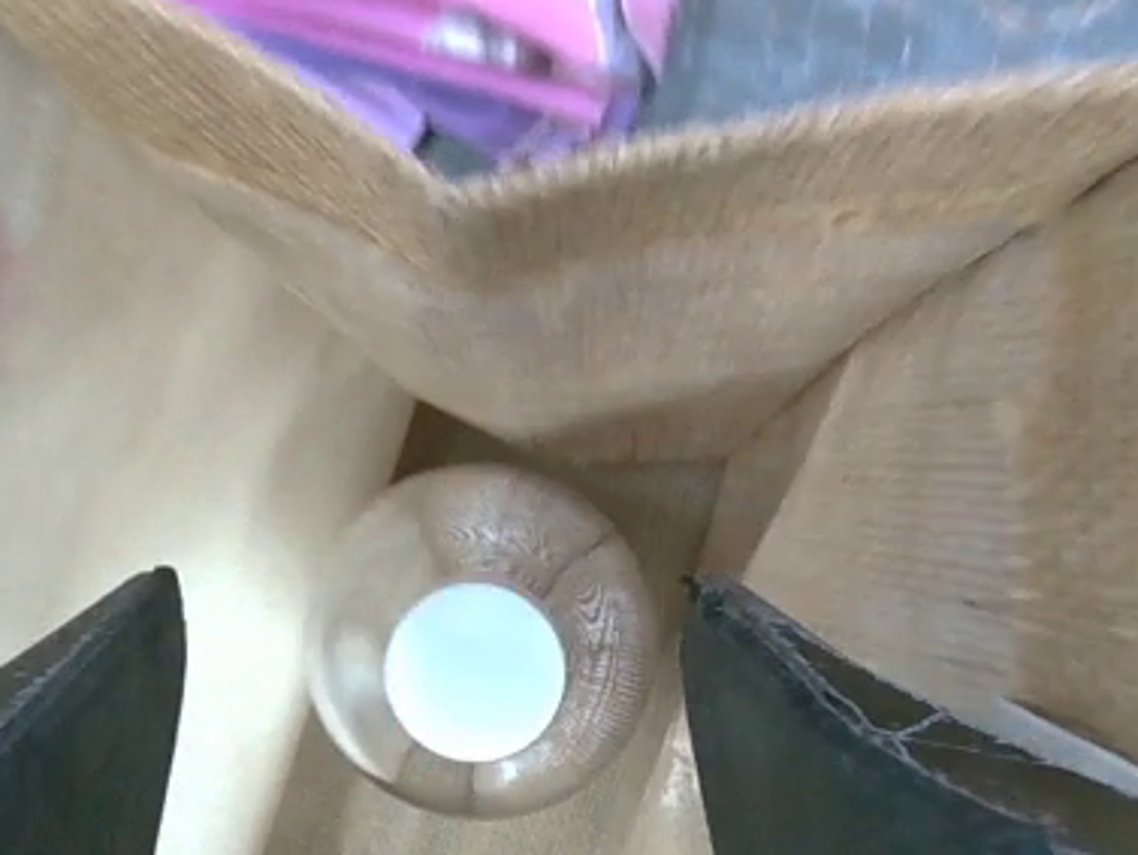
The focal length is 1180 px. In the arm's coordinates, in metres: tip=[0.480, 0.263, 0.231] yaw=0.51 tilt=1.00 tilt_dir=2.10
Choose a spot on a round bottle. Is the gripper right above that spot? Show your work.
Round bottle: pixel (481, 623)
Spot straight below the gripper: (441, 612)
Error right in the picture ~ 0.006 m
Error up in the picture ~ -0.001 m
Picture right, in the arm's axes = (cos(yaw), sin(yaw)) = (cos(0.51), sin(0.51)) = (0.873, 0.488)
Picture up, in the arm's axes = (-sin(yaw), cos(yaw)) = (-0.488, 0.873)
Move = error right * picture right + error up * picture up = 0.006 * (0.873, 0.488) + (-0.001) * (-0.488, 0.873) = (0.006, 0.002) m
New position = tip + move = (0.480, 0.263) + (0.006, 0.002) = (0.486, 0.265) m
Distance to move = sqrt(0.006**2 + 0.002**2) = 0.006 m
Lined up (within 0.02 m)? 0.006 < 0.02, so yes
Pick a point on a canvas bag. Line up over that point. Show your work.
Canvas bag: pixel (152, 255)
Spot straight below the gripper: (441, 612)
Error right in the picture ~ -0.044 m
Error up in the picture ~ 0.056 m
Picture right, in the arm's axes = (cos(yaw), sin(yaw)) = (cos(0.51), sin(0.51)) = (0.873, 0.488)
Picture up, in the arm's axes = (-sin(yaw), cos(yaw)) = (-0.488, 0.873)
Move = error right * picture right + error up * picture up = -0.044 * (0.873, 0.488) + 0.056 * (-0.488, 0.873) = (-0.066, 0.027) m
New position = tip + move = (0.480, 0.263) + (-0.066, 0.027) = (0.414, 0.290) m
Distance to move = sqrt((-0.066)**2 + 0.027**2) = 0.071 m
Already lined up (within 0.02 m)? 0.071 >= 0.02, so no
